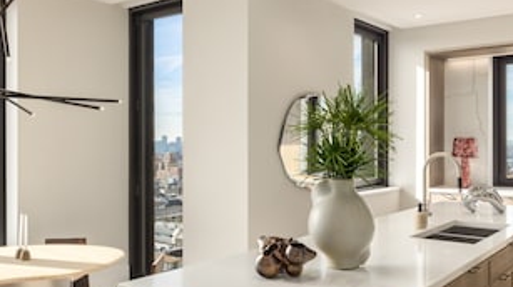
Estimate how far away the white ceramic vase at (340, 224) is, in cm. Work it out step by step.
Edges: (340, 179), (340, 270)
Physical size ≈ 33.8 cm
Size in the image = 270 - 179 = 91 px
Focal length ≈ 570 px
Distance from the camera = focal length · physical size / size in the image = 570 · 33.8 / 91 = 211.7 cm
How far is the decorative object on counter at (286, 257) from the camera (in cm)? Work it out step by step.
Edges: (257, 257), (316, 257)
Physical size ≈ 20.9 cm
Size in the image = 316 - 257 = 59 px
Distance from the camera = focal length · physical size / size in the image = 570 · 20.9 / 59 = 201.9 cm
